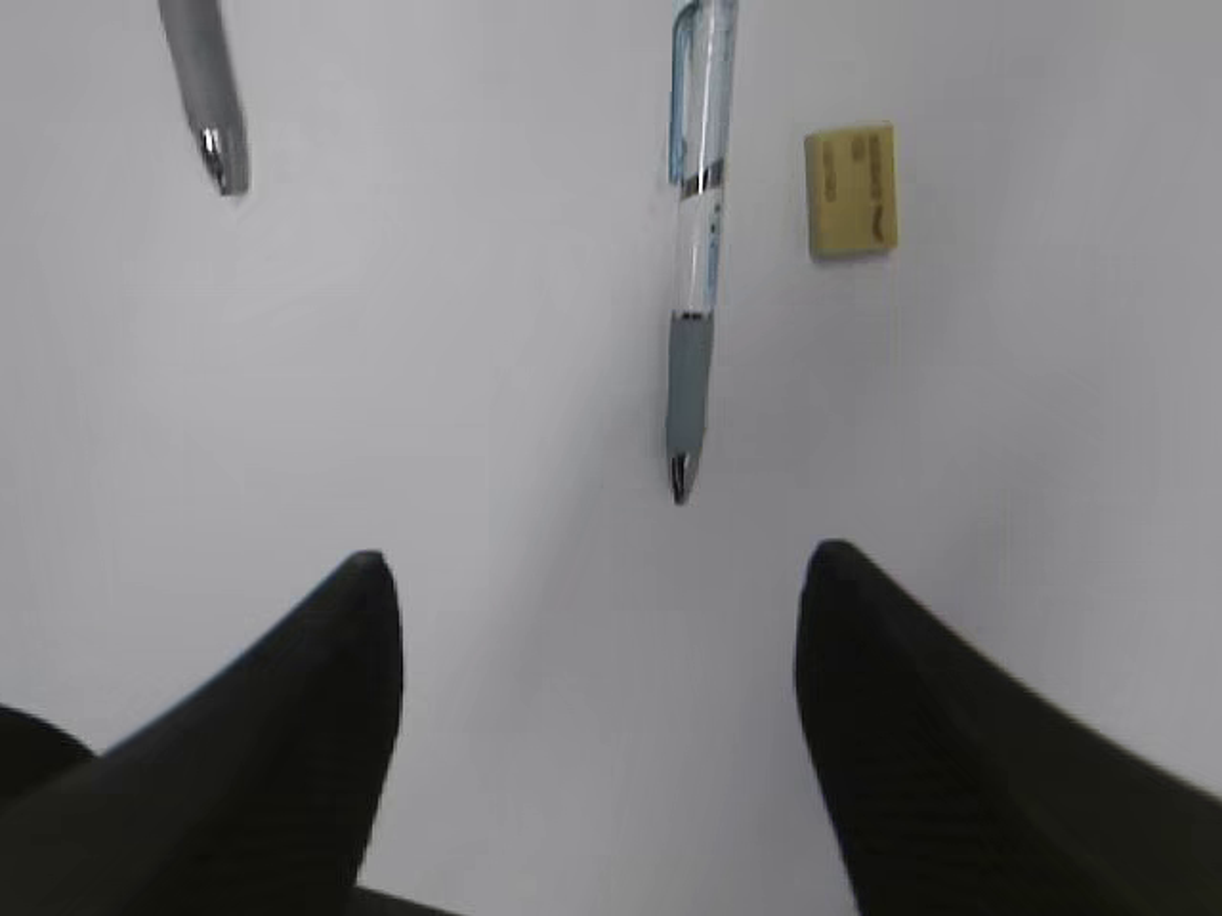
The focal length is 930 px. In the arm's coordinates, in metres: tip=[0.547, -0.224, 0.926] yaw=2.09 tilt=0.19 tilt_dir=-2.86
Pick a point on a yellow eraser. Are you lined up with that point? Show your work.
Yellow eraser: at (850, 163)
Spot straight below the gripper: (571, 389)
Error right in the image: about 0.072 m
Error up in the image: about 0.061 m
Image right, in the arm's axes = (cos(yaw), sin(yaw)) = (cos(2.09), sin(2.09)) = (-0.496, 0.868)
Image up, in the arm's axes = (-sin(yaw), cos(yaw)) = (-0.868, -0.496)
Move = error right * image right + error up * image up = 0.072 * (-0.496, 0.868) + 0.061 * (-0.868, -0.496) = (-0.089, 0.032) m
Goal = tip + move = (0.547, -0.224) + (-0.089, 0.032) = (0.458, -0.192) m
Distance to move = sqrt((-0.089)^2 + 0.032^2) = 0.095 m
Lined up (within 0.02 m)? 0.095 >= 0.02, so no
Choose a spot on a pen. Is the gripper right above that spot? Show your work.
Pen: at (201, 42)
Spot straight below the gripper: (571, 389)
Error right in the image: about -0.089 m
Error up in the image: about 0.089 m
Image right, in the arm's axes = (cos(yaw), sin(yaw)) = (cos(2.09), sin(2.09)) = (-0.496, 0.868)
Image up, in the arm's axes = (-sin(yaw), cos(yaw)) = (-0.868, -0.496)
Move = error right * image right + error up * image up = -0.089 * (-0.496, 0.868) + 0.089 * (-0.868, -0.496) = (-0.033, -0.121) m
Goal = tip + move = (0.547, -0.224) + (-0.033, -0.121) = (0.514, -0.345) m
Distance to move = sqrt((-0.033)^2 + (-0.121)^2) = 0.125 m
Lined up (within 0.02 m)? 0.125 >= 0.02, so no
